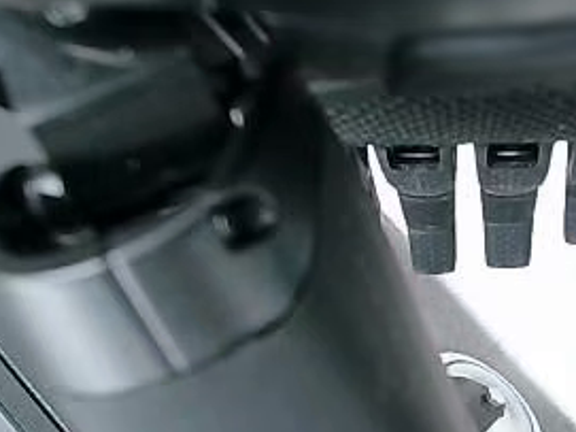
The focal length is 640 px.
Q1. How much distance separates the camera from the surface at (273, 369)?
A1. 6.0 cm.

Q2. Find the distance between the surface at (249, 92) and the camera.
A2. 6.0 cm.

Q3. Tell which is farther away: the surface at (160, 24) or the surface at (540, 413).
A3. The surface at (540, 413).

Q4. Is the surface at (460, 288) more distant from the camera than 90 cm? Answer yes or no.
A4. No.

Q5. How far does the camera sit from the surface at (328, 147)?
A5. 6.3 cm.

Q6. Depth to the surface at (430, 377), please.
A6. 7.1 cm.

